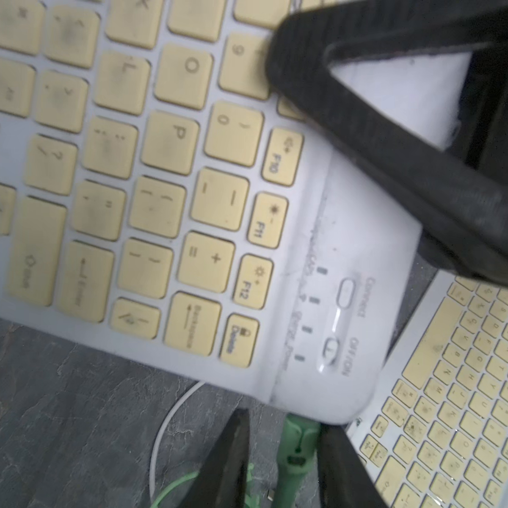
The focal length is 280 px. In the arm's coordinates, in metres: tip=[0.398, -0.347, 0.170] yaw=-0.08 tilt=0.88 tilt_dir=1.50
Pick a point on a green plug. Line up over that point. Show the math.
Green plug: pixel (296, 458)
Going straight down, the gripper lands at: (284, 417)
Offset right in the picture ~ 0.004 m
Offset up in the picture ~ -0.010 m
Picture right, in the arm's axes = (cos(yaw), sin(yaw)) = (cos(-0.08), sin(-0.08)) = (0.997, -0.080)
Picture up, in the arm's axes = (-sin(yaw), cos(yaw)) = (0.080, 0.997)
Move = offset right * picture right + offset up * picture up = 0.004 * (0.997, -0.080) + (-0.010) * (0.080, 0.997) = (0.003, -0.010) m
Target = tip + move = (0.398, -0.347) + (0.003, -0.010) = (0.401, -0.357) m
Length of the move = sqrt(0.003**2 + (-0.010)**2) = 0.010 m
Lined up already (within 0.02 m)? 0.010 < 0.02, so yes
